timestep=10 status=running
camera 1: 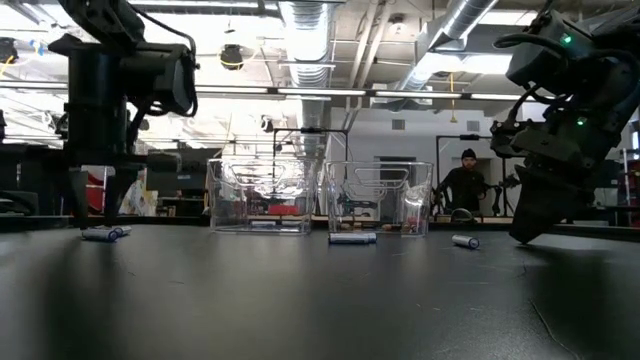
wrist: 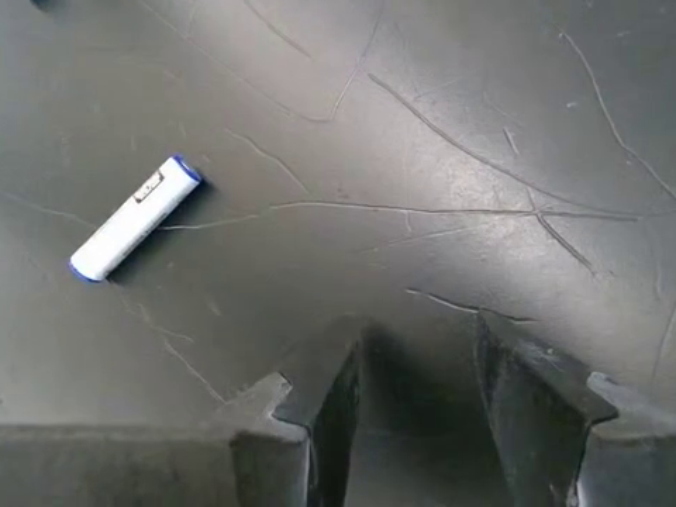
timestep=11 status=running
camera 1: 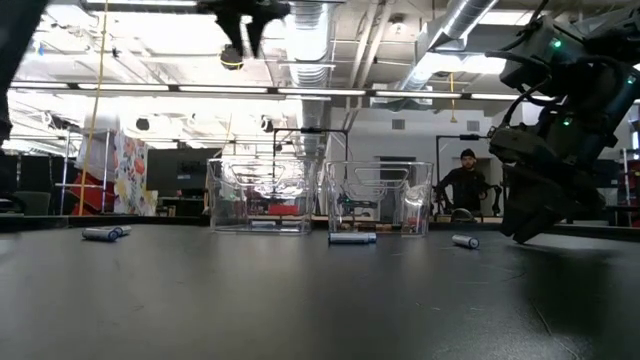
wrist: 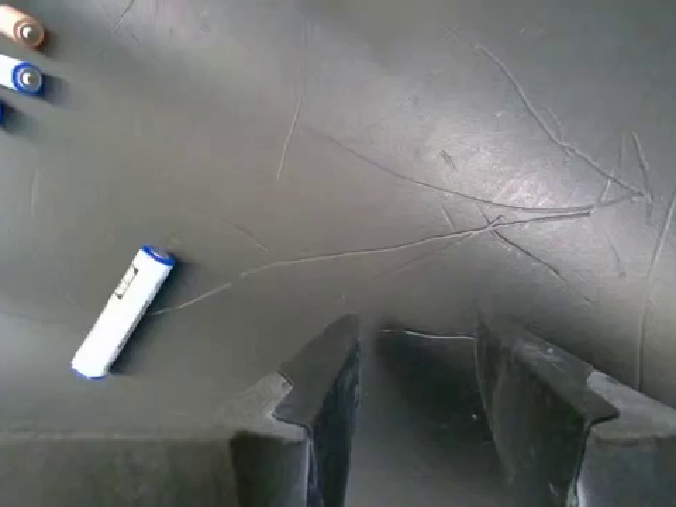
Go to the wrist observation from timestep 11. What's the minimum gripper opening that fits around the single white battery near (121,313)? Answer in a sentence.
The real width of the single white battery near (121,313) is roughly 1.0 centimetres.
